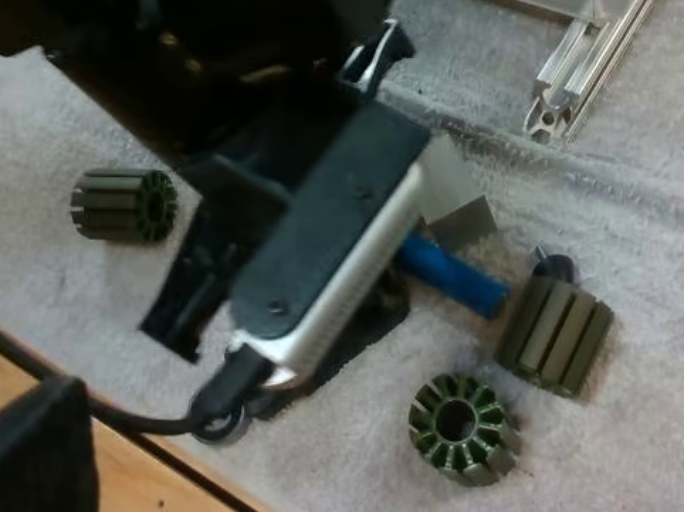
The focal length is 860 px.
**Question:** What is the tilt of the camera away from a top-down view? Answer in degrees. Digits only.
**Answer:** 29

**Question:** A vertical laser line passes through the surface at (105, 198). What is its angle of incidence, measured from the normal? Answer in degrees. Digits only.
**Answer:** 15

